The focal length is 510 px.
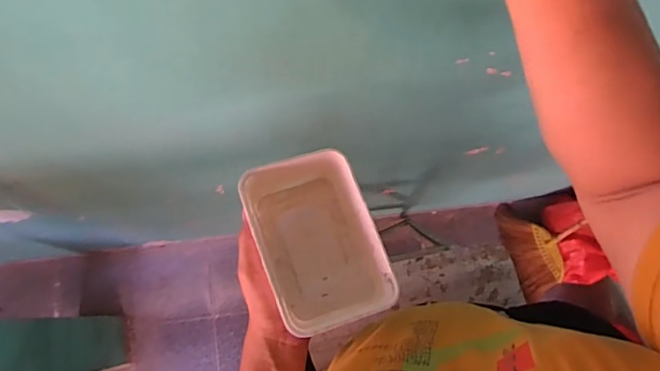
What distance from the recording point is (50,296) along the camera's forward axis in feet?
6.341

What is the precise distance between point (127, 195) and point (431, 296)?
103.9cm

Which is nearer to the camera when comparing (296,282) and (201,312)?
(296,282)

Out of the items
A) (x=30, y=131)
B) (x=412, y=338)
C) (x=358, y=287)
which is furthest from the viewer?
(x=30, y=131)

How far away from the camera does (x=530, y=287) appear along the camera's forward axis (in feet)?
6.413

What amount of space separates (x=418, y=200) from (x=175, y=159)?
0.823 m

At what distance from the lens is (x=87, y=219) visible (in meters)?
1.464

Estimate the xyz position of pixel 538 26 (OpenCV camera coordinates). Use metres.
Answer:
(0.118, -0.090, 0.287)

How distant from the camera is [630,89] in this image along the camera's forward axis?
29.6 cm

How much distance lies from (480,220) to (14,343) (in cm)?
160.4

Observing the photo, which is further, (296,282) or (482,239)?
(482,239)

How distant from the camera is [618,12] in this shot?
0.946 ft

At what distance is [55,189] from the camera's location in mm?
1269

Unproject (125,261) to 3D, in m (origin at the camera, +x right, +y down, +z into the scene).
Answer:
(-0.809, 0.301, 2.007)

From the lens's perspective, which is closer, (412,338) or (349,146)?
(412,338)

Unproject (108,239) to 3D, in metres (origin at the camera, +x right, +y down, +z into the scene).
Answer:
(-0.746, 0.184, 1.711)

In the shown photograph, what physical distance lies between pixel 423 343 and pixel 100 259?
178.1 cm

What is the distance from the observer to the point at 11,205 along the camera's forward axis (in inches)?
50.02

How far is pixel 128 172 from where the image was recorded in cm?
136.4

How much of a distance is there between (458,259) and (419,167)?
2.439 ft

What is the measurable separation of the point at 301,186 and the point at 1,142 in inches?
30.13

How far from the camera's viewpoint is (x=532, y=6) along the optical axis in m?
0.277

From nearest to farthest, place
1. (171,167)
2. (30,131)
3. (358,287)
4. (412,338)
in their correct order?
(412,338) → (358,287) → (30,131) → (171,167)
